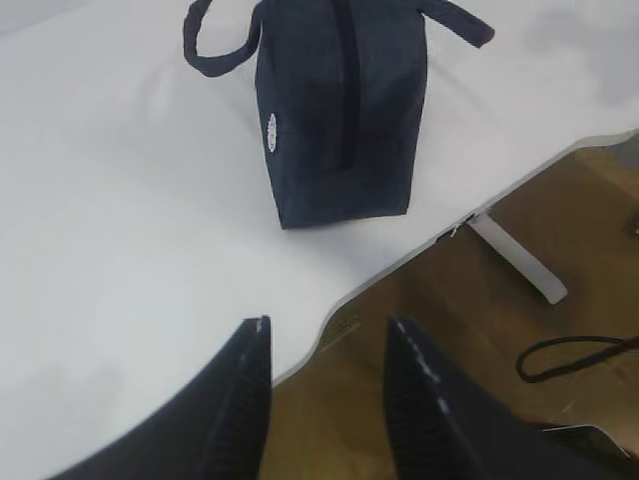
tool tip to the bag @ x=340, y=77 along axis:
268 millimetres
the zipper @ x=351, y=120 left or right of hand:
Right
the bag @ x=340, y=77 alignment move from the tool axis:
Right by 11 millimetres / up by 47 millimetres
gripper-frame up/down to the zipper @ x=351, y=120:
Up by 14 millimetres
